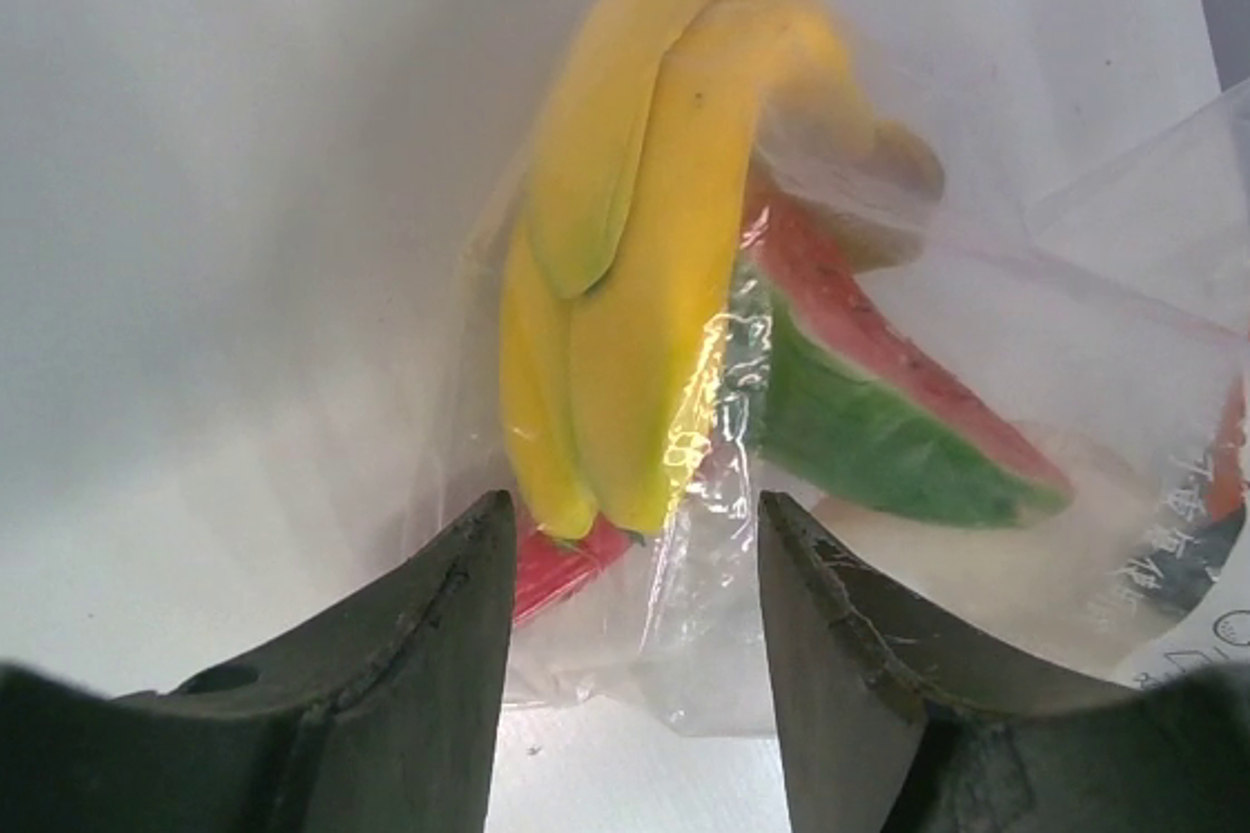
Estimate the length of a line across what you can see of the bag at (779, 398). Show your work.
Actual size: about 19.3 cm
Opposite edges: (481, 221), (1171, 630)
Size in pixels = sqrt((1171 - 481)^2 + (630 - 221)^2) = 802 px
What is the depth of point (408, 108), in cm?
22.2
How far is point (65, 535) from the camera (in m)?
0.176
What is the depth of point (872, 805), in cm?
7.5
